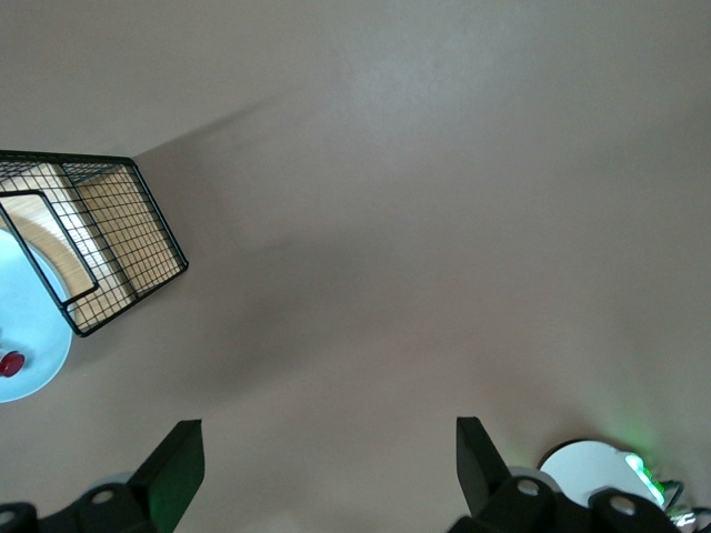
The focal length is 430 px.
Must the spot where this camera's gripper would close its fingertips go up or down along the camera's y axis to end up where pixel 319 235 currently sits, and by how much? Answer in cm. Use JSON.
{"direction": "up", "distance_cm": 10.3}

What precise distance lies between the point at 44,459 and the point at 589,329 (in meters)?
0.83

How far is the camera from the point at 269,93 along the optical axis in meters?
0.53

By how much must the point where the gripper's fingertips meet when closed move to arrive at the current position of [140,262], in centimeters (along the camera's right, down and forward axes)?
(-23.0, -6.6, 30.9)

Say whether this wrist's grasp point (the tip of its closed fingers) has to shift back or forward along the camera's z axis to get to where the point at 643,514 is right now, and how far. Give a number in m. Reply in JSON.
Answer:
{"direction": "back", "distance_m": 0.073}

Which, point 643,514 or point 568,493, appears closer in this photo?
point 643,514

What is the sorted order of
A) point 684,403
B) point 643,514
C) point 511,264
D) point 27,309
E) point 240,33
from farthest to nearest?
point 684,403 → point 511,264 → point 240,33 → point 27,309 → point 643,514

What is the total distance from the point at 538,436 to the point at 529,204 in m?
0.36

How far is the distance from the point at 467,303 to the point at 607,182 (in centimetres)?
24.4

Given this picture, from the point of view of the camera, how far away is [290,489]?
668 mm

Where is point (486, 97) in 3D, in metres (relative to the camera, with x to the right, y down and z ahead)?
(0.160, -0.214, 0.535)

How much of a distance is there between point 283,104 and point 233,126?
0.224 feet

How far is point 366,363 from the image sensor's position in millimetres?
619

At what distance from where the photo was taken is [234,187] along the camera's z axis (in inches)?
21.85

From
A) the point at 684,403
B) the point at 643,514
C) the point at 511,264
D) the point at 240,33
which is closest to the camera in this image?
the point at 643,514

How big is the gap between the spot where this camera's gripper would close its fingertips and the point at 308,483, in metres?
0.58

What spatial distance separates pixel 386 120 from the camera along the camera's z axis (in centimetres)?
54.0

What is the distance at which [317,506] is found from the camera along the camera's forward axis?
0.68 metres

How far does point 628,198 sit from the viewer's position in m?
0.57

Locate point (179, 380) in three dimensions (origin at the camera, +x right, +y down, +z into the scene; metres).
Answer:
(-0.258, 0.162, 0.618)

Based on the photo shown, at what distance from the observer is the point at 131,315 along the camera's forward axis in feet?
1.95

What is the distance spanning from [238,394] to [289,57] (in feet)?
1.52

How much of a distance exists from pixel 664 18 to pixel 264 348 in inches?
26.03

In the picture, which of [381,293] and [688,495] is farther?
[688,495]

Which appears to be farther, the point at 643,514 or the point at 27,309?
the point at 27,309

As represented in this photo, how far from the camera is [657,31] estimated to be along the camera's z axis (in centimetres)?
52.2

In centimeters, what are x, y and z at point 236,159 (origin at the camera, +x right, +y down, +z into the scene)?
(-15.6, -13.9, 54.7)
